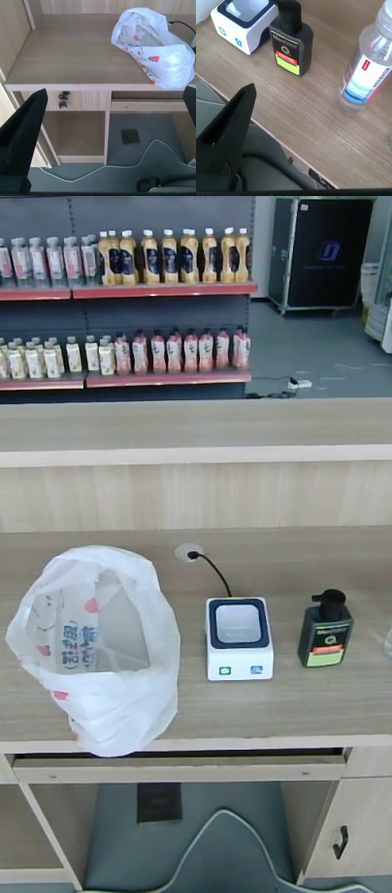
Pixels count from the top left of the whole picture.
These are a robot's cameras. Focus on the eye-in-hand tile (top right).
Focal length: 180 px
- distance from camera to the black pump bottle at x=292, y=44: 282 millimeters.
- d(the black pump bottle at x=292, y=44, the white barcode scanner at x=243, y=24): 118 millimeters.
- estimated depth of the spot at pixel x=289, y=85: 344 millimeters.
